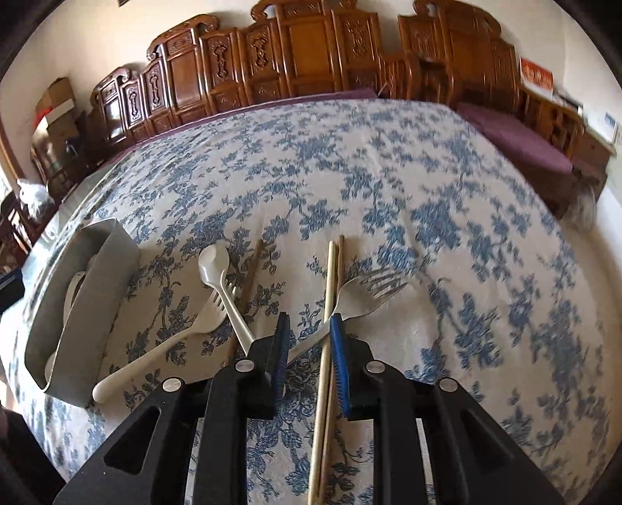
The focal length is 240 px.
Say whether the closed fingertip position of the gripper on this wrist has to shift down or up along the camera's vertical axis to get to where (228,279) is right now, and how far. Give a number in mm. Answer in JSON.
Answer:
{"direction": "up", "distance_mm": 22}

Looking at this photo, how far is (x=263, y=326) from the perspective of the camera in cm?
16.5

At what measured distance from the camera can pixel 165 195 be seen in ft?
1.023

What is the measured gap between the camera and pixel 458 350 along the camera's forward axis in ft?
0.427

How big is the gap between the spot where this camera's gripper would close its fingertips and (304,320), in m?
0.034

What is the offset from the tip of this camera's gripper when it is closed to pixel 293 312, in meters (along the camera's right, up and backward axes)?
(-0.013, 0.001, -0.039)

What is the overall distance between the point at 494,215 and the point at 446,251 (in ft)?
0.308

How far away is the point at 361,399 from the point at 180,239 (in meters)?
0.245

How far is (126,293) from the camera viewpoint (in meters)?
0.203

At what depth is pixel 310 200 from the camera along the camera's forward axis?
24.4 centimetres

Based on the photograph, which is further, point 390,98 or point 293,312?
point 390,98

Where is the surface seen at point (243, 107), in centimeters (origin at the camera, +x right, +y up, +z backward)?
(-34.1, 80.6, -102.4)

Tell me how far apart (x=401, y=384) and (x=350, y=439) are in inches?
2.94

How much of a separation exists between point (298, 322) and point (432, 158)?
277 millimetres

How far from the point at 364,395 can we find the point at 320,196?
8.31 inches

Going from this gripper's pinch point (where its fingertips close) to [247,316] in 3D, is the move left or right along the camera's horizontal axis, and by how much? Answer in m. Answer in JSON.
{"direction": "left", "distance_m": 0.047}

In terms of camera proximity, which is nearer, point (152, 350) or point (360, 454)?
point (360, 454)

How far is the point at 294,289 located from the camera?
18.0 cm

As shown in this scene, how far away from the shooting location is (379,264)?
183 millimetres

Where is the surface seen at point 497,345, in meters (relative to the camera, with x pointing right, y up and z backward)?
(0.134, -0.059, -0.124)

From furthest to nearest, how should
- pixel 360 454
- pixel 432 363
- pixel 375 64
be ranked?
pixel 375 64, pixel 432 363, pixel 360 454

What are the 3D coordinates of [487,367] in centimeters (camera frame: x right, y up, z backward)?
(12.1, -7.1, -11.7)

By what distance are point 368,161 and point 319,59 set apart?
1012 mm

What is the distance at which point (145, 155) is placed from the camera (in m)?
0.495

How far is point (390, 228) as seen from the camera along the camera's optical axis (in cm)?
20.4

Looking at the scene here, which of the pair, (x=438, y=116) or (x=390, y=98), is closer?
(x=438, y=116)

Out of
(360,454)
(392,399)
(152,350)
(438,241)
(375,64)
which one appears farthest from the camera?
(375,64)
